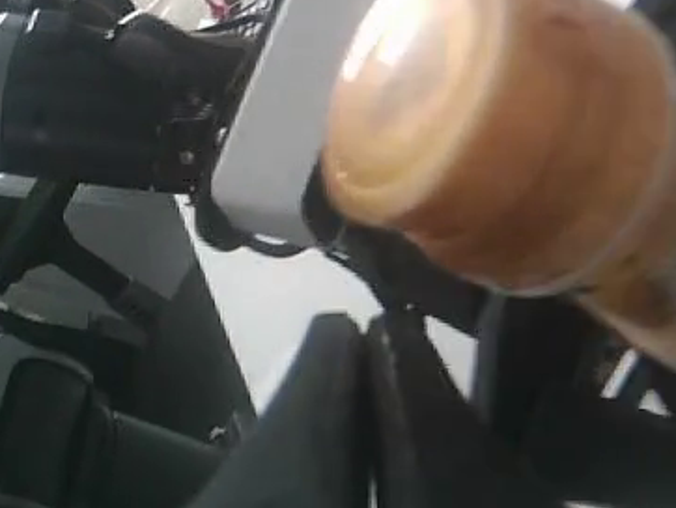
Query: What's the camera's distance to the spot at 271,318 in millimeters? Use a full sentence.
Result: The distance between the lens and the spot at 271,318 is 608 millimetres.
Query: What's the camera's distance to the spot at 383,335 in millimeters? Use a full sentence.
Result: The distance between the lens and the spot at 383,335 is 111 millimetres.
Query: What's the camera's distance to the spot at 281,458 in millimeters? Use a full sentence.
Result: The distance between the lens and the spot at 281,458 is 84 millimetres.
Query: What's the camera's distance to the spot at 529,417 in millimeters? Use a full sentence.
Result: The distance between the lens and the spot at 529,417 is 185 millimetres.
